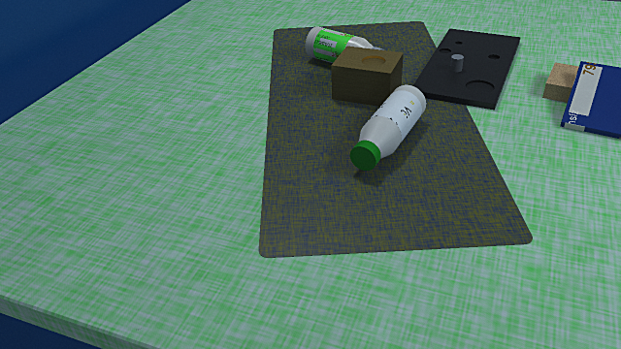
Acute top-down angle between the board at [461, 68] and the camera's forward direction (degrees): 27
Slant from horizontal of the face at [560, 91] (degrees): 89
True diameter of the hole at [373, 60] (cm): 3.0
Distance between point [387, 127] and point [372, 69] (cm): 12.2
